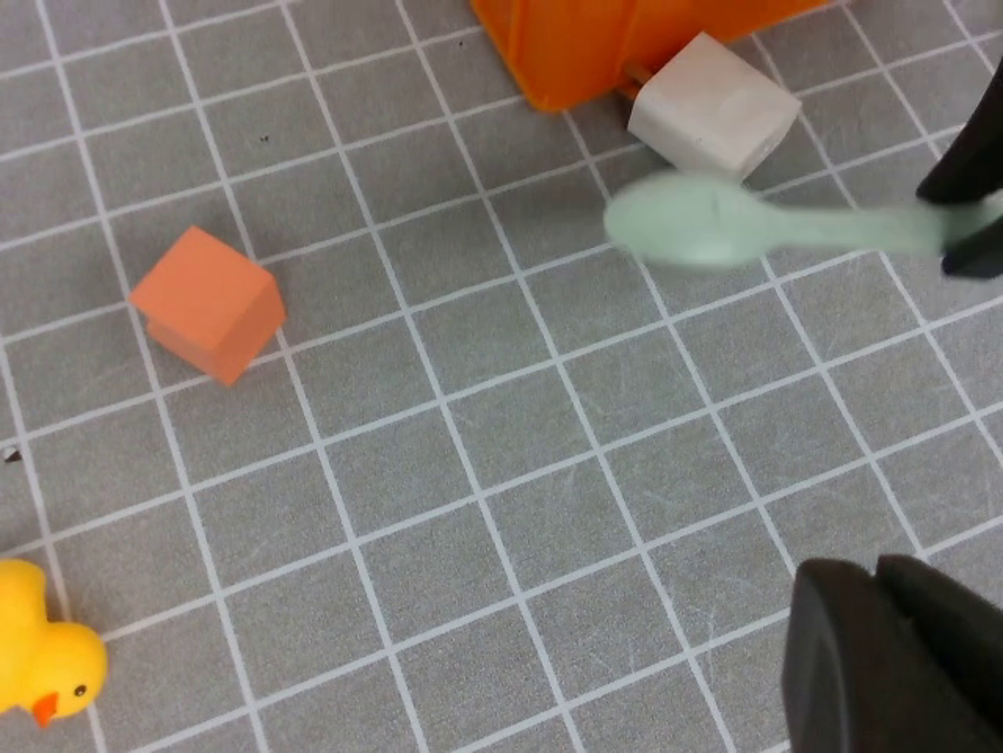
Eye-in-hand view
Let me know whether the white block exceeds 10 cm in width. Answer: no
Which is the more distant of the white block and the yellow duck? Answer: the white block
